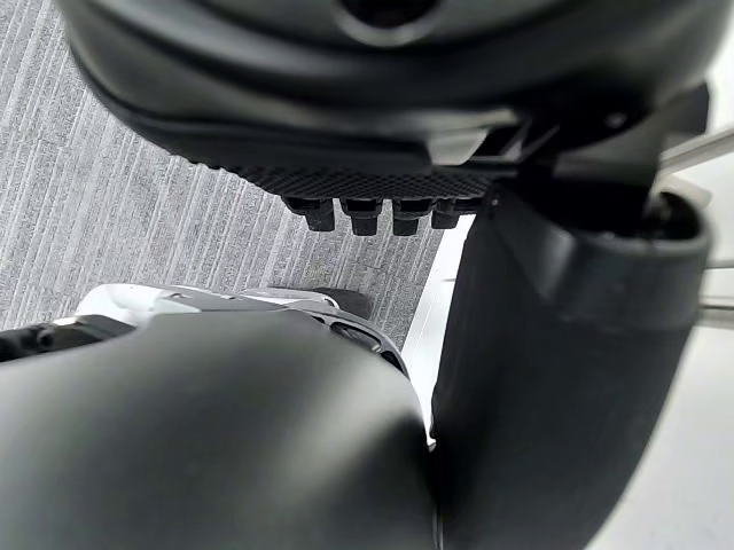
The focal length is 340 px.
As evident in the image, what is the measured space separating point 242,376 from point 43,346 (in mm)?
46

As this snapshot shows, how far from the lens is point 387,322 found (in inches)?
24.96

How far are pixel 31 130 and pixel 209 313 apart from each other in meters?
0.771

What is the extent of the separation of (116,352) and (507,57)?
7.6cm

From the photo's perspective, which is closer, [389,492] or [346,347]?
[389,492]

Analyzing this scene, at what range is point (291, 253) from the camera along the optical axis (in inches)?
24.08

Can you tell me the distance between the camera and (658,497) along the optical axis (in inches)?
5.85

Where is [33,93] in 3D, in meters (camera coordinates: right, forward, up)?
(-0.582, 0.551, 0.331)

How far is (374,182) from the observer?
7.2cm

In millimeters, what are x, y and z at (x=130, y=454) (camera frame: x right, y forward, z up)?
(-35, 47, -22)

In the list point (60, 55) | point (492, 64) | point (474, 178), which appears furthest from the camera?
point (60, 55)

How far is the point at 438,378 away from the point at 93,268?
0.714 meters

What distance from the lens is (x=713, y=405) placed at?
14.3 cm

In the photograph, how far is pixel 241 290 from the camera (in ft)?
1.985

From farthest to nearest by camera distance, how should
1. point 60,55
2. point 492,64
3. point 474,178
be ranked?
point 60,55, point 474,178, point 492,64

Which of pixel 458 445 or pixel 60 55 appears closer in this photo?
pixel 458 445

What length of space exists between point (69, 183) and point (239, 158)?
0.727 m

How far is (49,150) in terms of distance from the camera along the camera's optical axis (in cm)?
56.0

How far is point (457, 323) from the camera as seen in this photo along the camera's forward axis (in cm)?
6.6

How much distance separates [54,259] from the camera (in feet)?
1.873

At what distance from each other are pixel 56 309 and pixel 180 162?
328 millimetres

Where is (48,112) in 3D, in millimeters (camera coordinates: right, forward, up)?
(-557, 556, 299)
